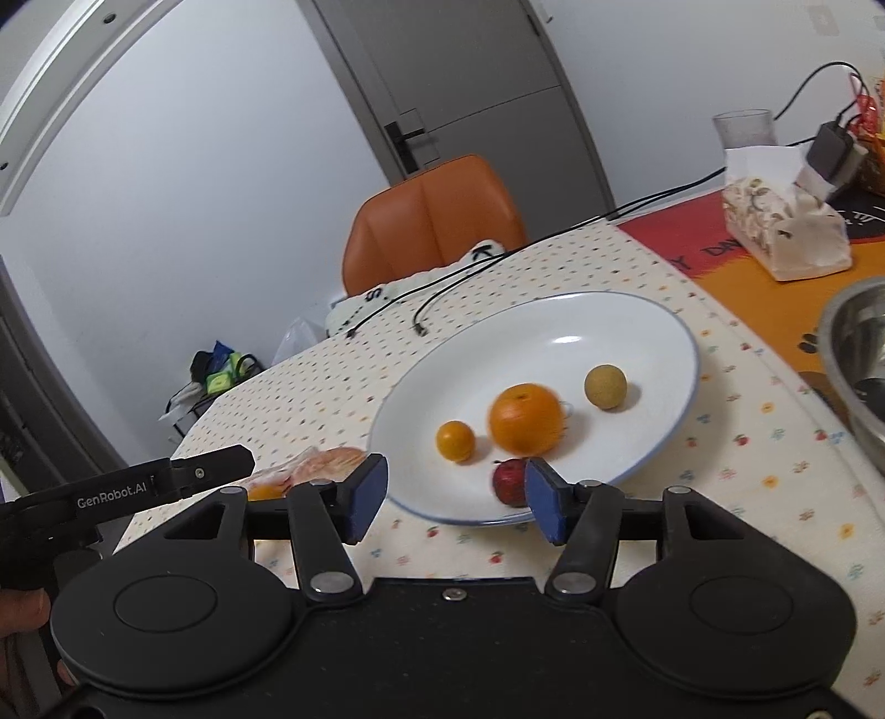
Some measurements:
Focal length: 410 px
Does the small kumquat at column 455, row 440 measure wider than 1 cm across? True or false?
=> True.
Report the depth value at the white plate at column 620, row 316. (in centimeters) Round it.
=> About 27 cm.
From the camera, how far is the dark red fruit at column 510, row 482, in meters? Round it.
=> About 0.19 m.
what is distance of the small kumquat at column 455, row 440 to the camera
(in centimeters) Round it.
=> About 25 cm.
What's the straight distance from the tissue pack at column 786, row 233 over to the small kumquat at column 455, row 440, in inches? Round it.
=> About 12 in.
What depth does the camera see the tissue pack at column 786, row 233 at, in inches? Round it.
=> About 9 in.
